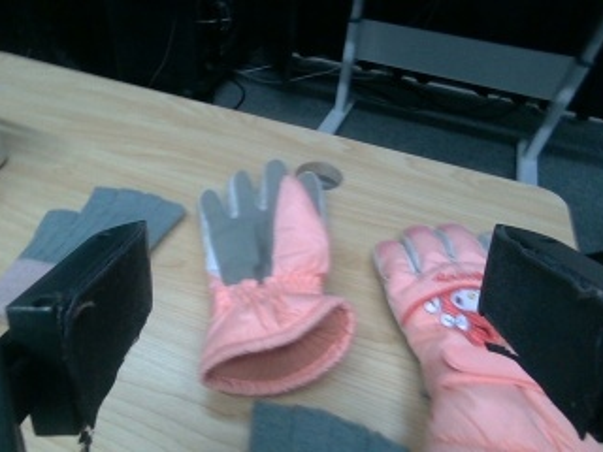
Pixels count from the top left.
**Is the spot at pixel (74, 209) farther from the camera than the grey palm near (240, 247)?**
yes

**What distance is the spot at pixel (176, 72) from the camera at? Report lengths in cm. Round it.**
roughly 156 cm

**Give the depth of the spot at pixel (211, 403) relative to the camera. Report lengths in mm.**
roughly 254 mm

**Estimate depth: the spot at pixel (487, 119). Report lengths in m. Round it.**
roughly 1.83 m

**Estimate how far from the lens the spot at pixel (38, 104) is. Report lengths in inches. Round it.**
roughly 19 in

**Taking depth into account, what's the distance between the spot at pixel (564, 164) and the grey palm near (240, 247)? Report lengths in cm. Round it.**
roughly 173 cm

